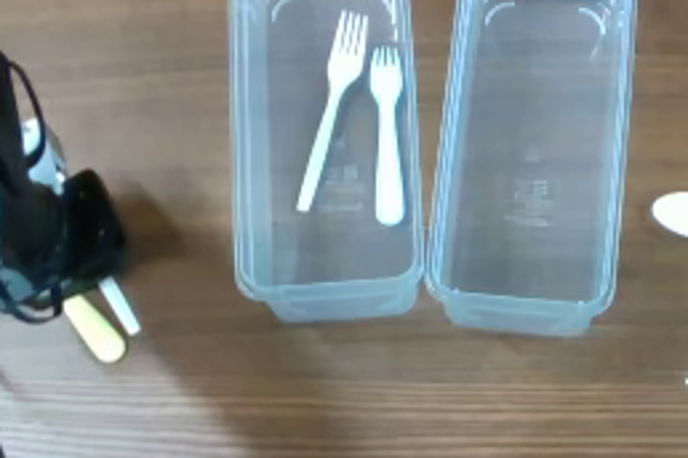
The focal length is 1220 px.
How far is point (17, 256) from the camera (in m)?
0.793
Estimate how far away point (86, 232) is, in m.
0.841
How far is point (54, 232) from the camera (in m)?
0.796
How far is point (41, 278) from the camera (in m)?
0.829
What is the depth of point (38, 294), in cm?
83.6
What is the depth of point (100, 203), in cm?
84.5
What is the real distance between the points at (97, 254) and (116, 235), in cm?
1.8
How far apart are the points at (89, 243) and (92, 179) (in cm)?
4.6
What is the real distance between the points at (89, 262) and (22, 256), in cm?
5.2
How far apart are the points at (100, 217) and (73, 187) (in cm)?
3.0
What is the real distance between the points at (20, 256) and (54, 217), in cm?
3.4
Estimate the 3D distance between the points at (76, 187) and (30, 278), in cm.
7.1
